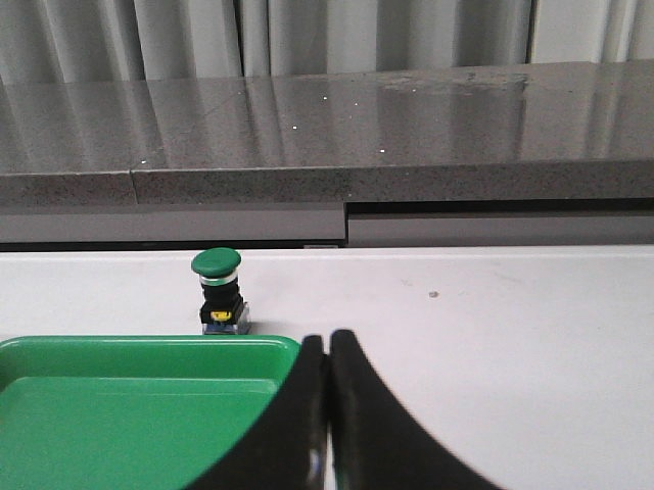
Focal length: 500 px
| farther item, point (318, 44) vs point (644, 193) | point (318, 44) |
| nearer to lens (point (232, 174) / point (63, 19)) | point (232, 174) |
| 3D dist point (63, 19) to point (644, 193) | 100.6 cm |
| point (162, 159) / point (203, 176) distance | 6.9 cm |
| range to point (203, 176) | 52.7 cm |
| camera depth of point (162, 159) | 56.4 cm |
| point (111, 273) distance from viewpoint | 53.8 cm |
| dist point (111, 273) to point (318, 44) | 63.3 cm |
